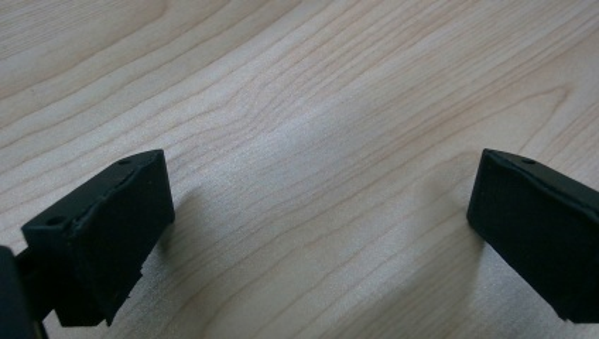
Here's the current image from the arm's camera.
> Is pixel [568, 153] or is pixel [315, 14] the farther one from the camera? Answer in a sentence.
My answer is pixel [315, 14].
> distance from camera to pixel [379, 189]? Tell me briefly.
Approximately 10.3 centimetres.
> From the camera's point of view, which is nearer: pixel [82, 141] or pixel [158, 168]? Tell me briefly.
Pixel [158, 168].
